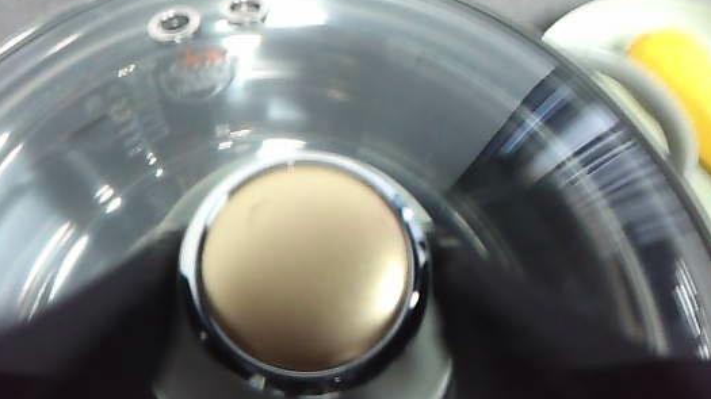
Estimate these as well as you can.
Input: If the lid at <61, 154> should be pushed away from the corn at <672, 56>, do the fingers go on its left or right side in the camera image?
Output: right
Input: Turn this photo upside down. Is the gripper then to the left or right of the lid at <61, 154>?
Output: left
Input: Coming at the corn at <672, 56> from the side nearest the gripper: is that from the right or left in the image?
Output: left
